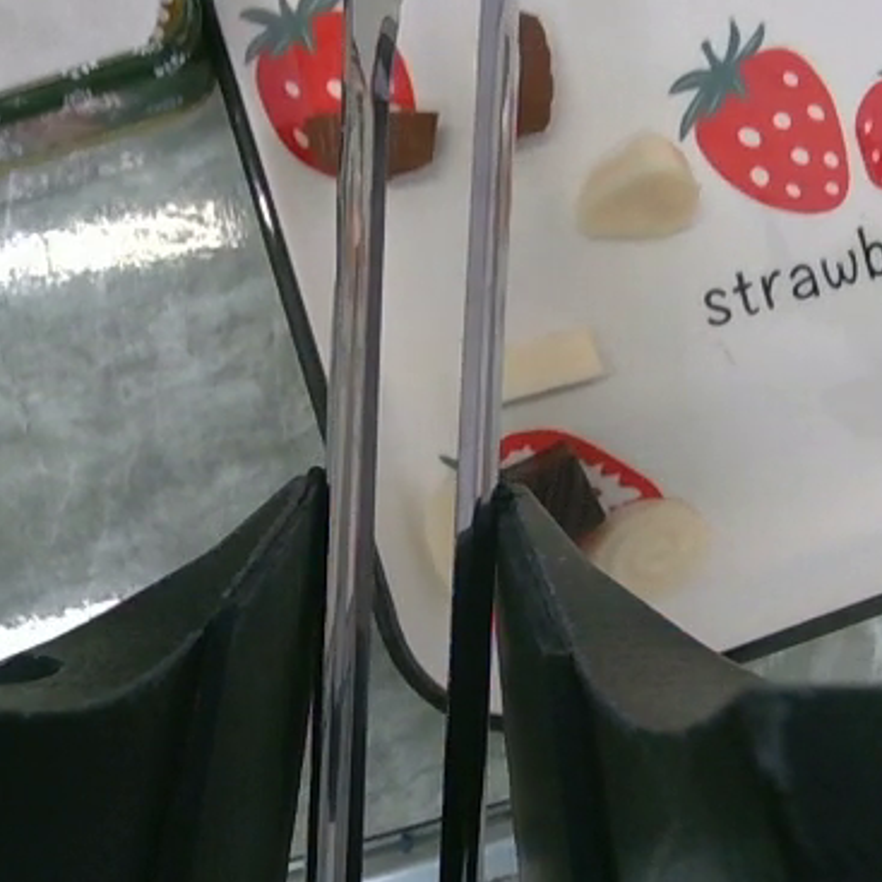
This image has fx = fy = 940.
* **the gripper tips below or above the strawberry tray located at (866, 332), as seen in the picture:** Below.
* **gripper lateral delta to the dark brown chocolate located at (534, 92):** 3 cm right.
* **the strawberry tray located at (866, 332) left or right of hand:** Right.
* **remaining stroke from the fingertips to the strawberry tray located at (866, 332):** 12 cm.
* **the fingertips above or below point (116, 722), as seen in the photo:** Above.
